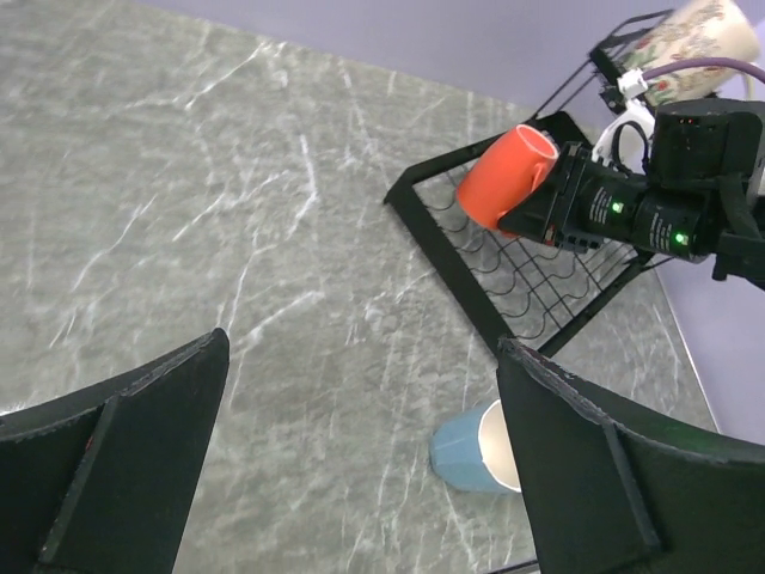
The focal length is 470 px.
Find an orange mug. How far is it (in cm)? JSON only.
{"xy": [519, 160], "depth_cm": 49.4}
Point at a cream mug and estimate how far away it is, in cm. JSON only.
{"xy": [708, 29], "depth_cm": 50.7}
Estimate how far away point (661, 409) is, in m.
0.699
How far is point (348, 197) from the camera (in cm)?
60.5
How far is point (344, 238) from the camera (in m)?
0.579
